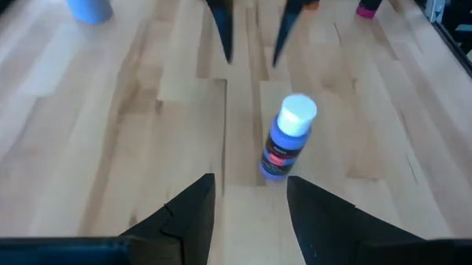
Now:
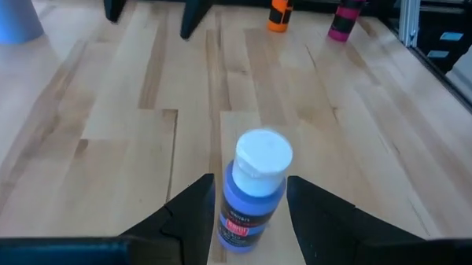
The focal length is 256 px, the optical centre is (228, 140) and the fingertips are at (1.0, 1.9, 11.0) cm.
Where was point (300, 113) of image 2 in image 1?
[324, 83]
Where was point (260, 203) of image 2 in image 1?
[294, 140]
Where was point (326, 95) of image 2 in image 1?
[348, 68]
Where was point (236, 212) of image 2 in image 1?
[277, 147]
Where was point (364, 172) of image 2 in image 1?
[373, 133]
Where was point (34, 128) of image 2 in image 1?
[122, 91]
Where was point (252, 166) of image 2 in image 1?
[292, 115]
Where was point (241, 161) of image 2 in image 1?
[285, 112]
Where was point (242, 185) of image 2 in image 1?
[283, 127]
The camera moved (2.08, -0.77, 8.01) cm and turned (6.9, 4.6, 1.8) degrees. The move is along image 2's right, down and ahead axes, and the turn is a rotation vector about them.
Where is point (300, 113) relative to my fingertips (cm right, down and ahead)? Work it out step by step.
Same point in image 1: (324, 83)
Lens distortion: small
With the camera's turn undone = (324, 83) rotated by (-6.9, -4.6, -1.8) degrees = (298, 113)
Shift in x = 298 - 300 = -2 px, too small to triangulate
Depth by eye ~ 28.8 cm
Right of the camera = (x - centre x) * depth / focal length = (300 - 228) * 28.8 / 256 = 8.1 cm
Down from the camera = (y - centre y) * depth / focal length = (113 - 140) * 28.8 / 256 = -3.0 cm
Offset = (right, down, depth) - fingertips = (8.1, -3.0, 28.8) - (1.0, 1.9, 11.0) = (7.1, -4.9, 17.8) cm
Between the fingers? no
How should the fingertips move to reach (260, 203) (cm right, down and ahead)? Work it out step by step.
Same point in image 1: (294, 140)
Lens distortion: small
With the camera's turn undone = (294, 140) rotated by (-6.9, -4.6, -1.8) degrees = (273, 169)
Shift in y = 169 - 203 = -34 px
Pixels from centre = 169 - 140 = 29 px
Depth = (focal length * move down - pixels from centre * move ahead) / shift = (256 * (-0.77) - 29 * 8.01) / (-34) = (-197.12 - 232.29) / (-34) = -429.41 / (-34) = 12.6 cm
Right of the camera = (x - centre x) * depth / focal length = (260 - 228) * 12.6 / 256 = 1.6 cm
Down from the camera = (y - centre y) * depth / focal length = (203 - 140) * 12.6 / 256 = 3.1 cm
Offset = (right, down, depth) - fingertips = (1.6, 3.1, 12.6) - (1.0, 1.9, 11.0) = (0.6, 1.2, 1.6) cm
Between the fingers? maybe
